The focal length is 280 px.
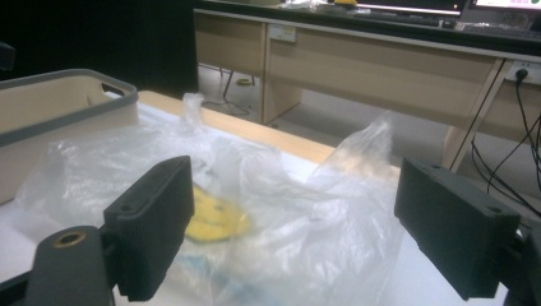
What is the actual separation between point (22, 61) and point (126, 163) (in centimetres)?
152.2

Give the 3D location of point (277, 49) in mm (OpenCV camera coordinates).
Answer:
(45, -643, 1708)

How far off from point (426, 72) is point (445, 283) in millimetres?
1341

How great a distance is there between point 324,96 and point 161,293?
8.057ft

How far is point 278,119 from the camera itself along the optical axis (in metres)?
2.114

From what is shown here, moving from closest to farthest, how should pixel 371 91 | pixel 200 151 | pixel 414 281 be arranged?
1. pixel 414 281
2. pixel 200 151
3. pixel 371 91

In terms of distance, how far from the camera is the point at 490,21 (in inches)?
55.56

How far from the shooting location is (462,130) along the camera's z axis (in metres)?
1.387

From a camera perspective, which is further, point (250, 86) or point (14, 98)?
point (250, 86)

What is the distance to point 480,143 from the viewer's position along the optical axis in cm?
183.4

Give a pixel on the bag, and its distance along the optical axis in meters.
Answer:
(268,211), 0.254 meters

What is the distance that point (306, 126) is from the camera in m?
2.033

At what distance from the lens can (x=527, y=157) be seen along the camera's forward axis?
1.730 meters

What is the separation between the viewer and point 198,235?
0.775ft

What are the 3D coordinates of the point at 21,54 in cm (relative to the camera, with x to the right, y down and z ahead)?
(-119.5, -47.6, 132.4)

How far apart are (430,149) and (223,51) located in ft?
5.098

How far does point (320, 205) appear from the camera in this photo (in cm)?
25.4

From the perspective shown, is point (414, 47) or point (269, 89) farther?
point (269, 89)
